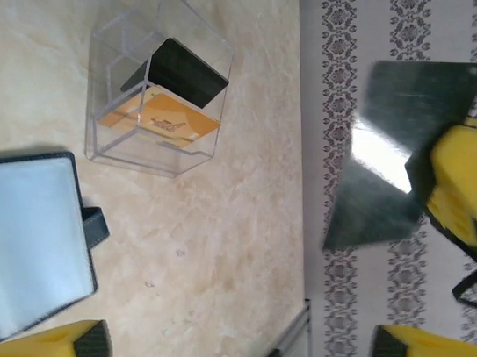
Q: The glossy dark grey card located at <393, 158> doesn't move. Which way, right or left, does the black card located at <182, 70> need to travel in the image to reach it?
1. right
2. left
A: 1.
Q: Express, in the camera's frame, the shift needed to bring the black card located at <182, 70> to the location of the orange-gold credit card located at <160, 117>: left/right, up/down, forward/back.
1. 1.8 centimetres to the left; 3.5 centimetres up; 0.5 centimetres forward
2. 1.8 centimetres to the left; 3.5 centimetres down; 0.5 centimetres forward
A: 2.
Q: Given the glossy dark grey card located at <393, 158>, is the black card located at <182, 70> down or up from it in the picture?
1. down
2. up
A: 2.
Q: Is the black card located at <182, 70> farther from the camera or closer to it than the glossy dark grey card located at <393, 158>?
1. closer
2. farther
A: 2.
